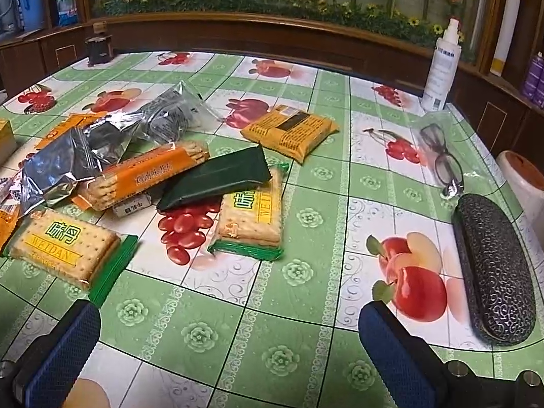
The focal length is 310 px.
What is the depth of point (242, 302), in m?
0.201
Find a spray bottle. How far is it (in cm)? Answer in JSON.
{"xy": [446, 54], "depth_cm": 35.5}
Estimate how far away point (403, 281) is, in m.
0.208
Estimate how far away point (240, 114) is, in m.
0.385
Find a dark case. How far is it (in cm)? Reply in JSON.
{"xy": [482, 246], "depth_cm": 18.5}
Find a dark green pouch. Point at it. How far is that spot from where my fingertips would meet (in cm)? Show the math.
Where the fingertips would meet: pixel (230, 298), depth ≈ 12.9 cm
Dark green pouch: pixel (240, 171), depth ≈ 24.9 cm
Ahead = object depth - fingertip depth = 24.9 - 12.9 = 12.0 cm
Right of the fingertips ≈ 0.9 cm
Down from the fingertips ≈ -7.0 cm
Distance = √(ahead² + right² + down²) = √(12.0² + 0.9² + (-7.0)²) = 13.9 cm
